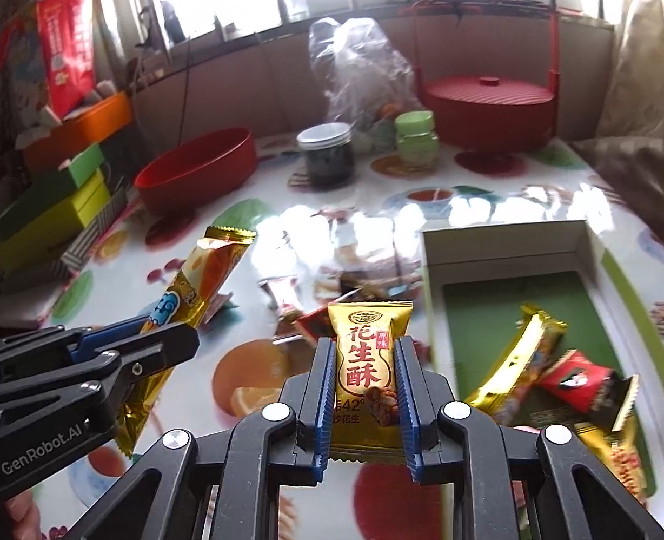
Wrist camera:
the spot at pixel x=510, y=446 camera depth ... 65 mm
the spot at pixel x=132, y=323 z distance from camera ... 147 mm
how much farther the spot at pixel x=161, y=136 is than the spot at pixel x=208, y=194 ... 211 mm
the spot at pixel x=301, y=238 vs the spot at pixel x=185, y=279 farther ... the spot at pixel x=301, y=238
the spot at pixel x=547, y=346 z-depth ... 166 mm
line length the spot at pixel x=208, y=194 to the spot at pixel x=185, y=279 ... 329 mm
